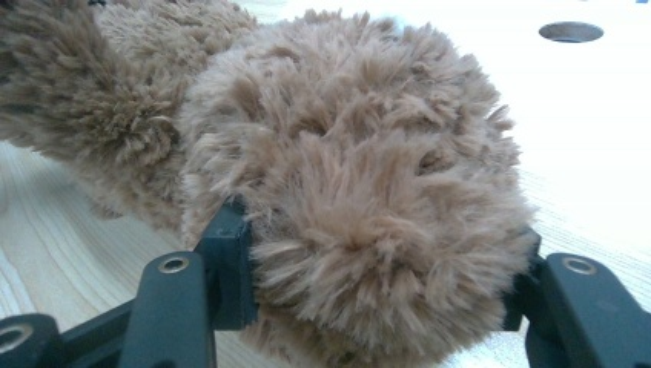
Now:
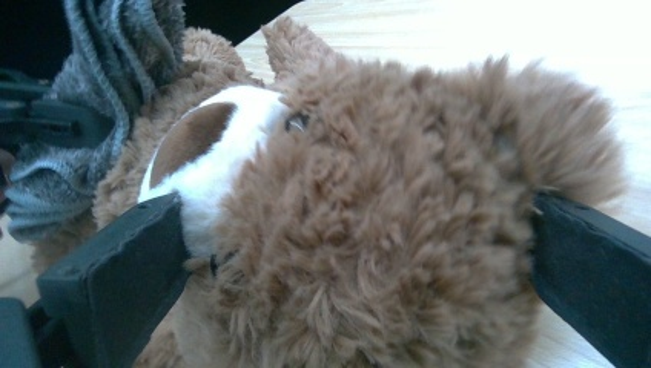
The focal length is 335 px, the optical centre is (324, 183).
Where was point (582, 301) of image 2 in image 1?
on the gripper
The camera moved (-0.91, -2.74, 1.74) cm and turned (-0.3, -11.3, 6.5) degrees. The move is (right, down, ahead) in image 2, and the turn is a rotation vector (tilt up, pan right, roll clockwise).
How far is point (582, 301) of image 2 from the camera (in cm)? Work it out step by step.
In image 1: it moves with the camera, so can't triangulate
Depth by eye ≈ 7.0 cm
